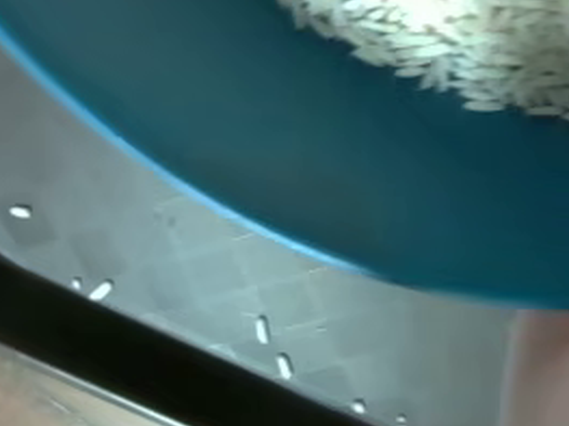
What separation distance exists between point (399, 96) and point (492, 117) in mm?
18

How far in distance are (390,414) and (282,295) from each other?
0.136 feet

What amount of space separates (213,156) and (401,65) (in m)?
0.045

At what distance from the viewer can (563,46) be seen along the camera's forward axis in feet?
0.412

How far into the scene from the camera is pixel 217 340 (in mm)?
175

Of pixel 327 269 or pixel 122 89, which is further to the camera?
pixel 327 269

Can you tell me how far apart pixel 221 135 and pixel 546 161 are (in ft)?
0.185

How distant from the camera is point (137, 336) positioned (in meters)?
0.177

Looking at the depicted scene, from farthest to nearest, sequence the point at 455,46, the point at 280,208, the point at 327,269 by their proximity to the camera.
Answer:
1. the point at 327,269
2. the point at 455,46
3. the point at 280,208

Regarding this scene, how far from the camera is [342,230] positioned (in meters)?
0.105

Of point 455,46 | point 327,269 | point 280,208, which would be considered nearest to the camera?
point 280,208

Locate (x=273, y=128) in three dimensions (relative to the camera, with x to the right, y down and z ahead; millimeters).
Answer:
(-1, -13, 116)

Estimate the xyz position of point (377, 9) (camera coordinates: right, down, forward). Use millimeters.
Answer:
(18, -37, 131)

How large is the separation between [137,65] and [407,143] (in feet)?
0.147

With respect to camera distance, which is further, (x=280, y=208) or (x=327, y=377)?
(x=327, y=377)

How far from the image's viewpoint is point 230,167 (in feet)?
0.351

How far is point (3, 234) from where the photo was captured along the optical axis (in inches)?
6.96

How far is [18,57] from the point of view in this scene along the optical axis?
102 mm

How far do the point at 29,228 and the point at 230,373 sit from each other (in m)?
0.057

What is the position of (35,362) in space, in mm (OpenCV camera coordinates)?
(-56, 35, 172)

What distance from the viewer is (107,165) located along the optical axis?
164mm

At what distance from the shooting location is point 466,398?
16.6 cm

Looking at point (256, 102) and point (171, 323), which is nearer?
point (256, 102)
